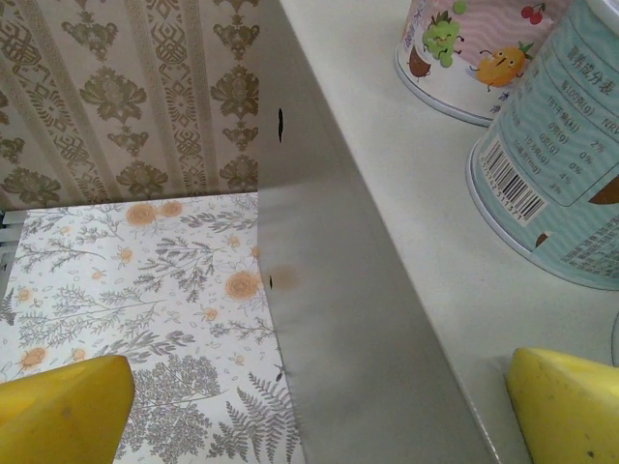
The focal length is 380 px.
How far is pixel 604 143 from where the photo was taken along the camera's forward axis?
89 mm

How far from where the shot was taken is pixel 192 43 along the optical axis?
39.6 cm

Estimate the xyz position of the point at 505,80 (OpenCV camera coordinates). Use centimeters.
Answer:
(7.2, -5.7, 13.9)

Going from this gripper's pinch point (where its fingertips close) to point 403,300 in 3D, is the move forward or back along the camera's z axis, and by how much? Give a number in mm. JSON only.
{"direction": "forward", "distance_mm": 21}

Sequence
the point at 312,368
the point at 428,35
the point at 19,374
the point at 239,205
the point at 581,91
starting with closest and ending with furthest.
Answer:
1. the point at 581,91
2. the point at 428,35
3. the point at 312,368
4. the point at 19,374
5. the point at 239,205

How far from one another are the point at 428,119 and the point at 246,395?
0.36 meters

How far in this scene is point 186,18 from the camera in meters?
0.37

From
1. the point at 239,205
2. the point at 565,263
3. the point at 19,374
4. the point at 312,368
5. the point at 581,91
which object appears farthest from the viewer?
the point at 239,205

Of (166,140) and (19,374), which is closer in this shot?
(19,374)

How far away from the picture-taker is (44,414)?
0.215 ft

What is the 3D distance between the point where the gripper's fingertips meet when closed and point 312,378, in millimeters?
183

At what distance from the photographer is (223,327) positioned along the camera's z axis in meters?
0.45

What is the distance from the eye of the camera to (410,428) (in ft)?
0.39

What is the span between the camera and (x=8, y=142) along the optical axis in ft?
1.46

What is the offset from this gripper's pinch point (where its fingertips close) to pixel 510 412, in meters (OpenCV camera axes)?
(0.046, 0.010, -0.003)

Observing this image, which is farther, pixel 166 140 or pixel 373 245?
pixel 166 140

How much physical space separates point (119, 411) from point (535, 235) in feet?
0.41

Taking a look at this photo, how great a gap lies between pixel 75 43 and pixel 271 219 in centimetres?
26.9

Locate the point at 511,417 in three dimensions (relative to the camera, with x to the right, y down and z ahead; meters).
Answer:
(0.048, 0.045, 0.091)

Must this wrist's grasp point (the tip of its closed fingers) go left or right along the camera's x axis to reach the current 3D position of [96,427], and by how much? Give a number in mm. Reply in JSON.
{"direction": "left", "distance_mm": 48}

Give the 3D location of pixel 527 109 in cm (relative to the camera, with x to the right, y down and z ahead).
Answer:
(6.1, -3.5, 10.6)

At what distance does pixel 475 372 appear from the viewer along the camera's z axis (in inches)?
3.76

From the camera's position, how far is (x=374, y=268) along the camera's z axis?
0.13 meters

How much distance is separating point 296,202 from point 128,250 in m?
0.35

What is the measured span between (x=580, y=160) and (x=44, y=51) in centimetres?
46.5

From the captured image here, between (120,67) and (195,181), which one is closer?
(120,67)

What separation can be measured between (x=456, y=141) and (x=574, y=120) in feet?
0.18
